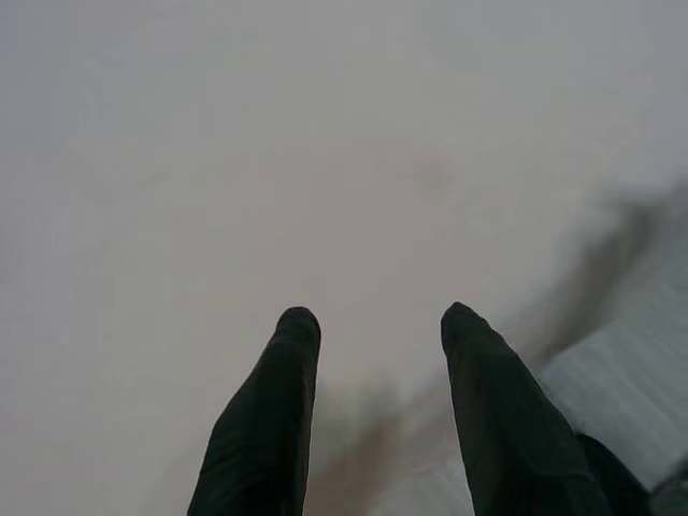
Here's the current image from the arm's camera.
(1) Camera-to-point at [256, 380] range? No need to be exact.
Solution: It's about 7 centimetres away.
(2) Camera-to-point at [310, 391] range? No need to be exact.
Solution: It's about 8 centimetres away.
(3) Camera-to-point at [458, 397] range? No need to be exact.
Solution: It's about 9 centimetres away.
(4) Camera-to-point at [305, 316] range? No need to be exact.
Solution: It's about 10 centimetres away.
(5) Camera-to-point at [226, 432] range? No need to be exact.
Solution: It's about 7 centimetres away.
